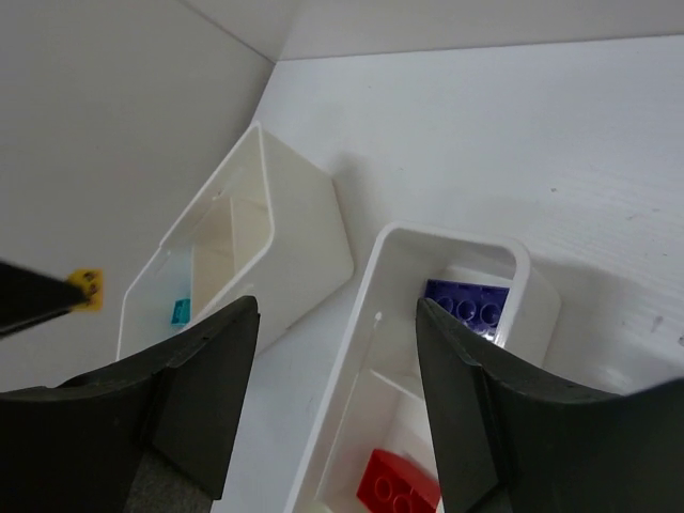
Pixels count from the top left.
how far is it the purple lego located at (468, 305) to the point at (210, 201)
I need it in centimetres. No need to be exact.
roughly 28 cm

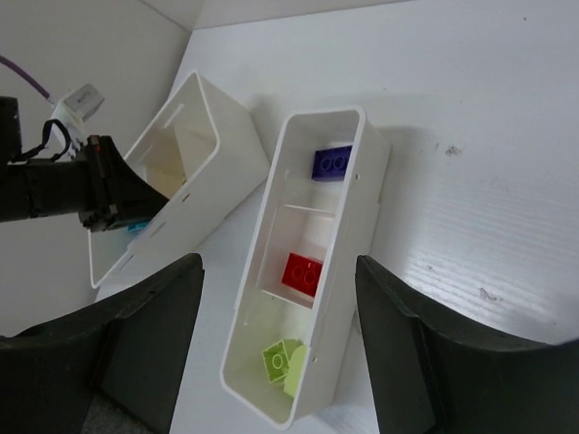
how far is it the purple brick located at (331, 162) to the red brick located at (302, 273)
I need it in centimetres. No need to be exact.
roughly 12 cm

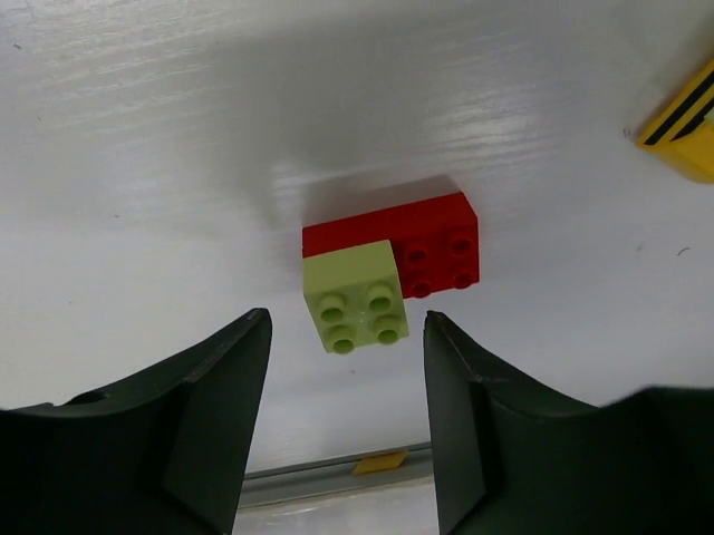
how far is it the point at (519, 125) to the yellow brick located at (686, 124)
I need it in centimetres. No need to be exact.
roughly 5 cm

